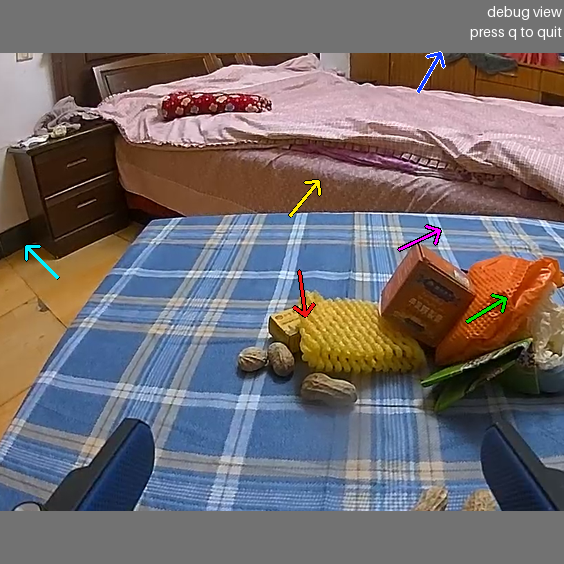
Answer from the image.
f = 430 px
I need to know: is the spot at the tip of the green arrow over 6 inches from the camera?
yes

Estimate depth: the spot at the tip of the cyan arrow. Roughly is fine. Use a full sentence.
The range from the camera to the spot at the tip of the cyan arrow is 74 inches.

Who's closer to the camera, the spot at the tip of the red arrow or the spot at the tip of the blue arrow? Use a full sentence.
Between the spot at the tip of the red arrow and the spot at the tip of the blue arrow, the one that comes first in depth is the spot at the tip of the red arrow.

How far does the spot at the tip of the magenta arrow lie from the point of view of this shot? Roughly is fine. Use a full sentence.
Measured from the camera, the spot at the tip of the magenta arrow is 17 inches away.

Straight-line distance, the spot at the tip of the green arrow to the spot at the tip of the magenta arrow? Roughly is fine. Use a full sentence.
The distance separating the spot at the tip of the green arrow and the spot at the tip of the magenta arrow is roughly 9 inches.

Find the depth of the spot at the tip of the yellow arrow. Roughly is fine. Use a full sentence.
Looking through the camera, the spot at the tip of the yellow arrow is about 44 inches away.

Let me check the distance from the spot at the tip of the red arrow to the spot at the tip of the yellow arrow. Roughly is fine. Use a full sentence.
distance from the spot at the tip of the red arrow to the spot at the tip of the yellow arrow is roughly 36 inches

